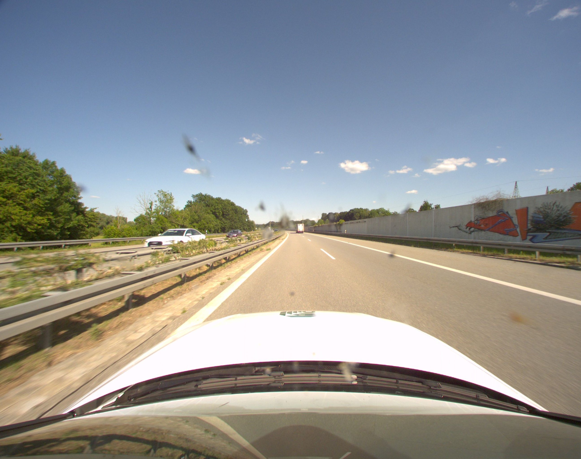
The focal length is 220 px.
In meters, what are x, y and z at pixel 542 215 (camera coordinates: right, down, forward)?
(12.32, -0.62, 10.82)

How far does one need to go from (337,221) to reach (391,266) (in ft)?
153

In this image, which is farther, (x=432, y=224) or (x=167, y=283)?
(x=432, y=224)

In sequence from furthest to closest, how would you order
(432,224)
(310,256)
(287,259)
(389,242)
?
(389,242) → (432,224) → (310,256) → (287,259)

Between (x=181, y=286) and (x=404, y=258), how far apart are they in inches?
381

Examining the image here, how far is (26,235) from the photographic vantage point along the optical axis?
81.2 feet

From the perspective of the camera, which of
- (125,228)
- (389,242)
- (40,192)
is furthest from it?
(125,228)

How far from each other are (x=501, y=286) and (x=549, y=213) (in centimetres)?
908

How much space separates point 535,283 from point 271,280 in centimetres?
697

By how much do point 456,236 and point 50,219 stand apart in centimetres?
4298

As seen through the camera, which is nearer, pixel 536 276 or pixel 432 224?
pixel 536 276

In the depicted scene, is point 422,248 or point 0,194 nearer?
point 422,248

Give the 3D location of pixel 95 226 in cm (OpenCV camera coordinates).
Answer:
(-3670, -39, 4009)

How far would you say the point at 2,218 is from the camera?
886 inches

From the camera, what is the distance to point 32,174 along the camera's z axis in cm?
2415

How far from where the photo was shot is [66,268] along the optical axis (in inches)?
152

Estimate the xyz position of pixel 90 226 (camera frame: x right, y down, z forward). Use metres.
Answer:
(-37.59, -0.23, 40.09)

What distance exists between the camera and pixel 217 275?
25.1 ft

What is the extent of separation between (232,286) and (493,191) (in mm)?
15951

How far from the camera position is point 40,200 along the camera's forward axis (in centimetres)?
2454

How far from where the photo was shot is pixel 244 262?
34.8ft

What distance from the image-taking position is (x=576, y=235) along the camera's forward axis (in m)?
9.58

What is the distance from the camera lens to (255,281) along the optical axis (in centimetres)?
639
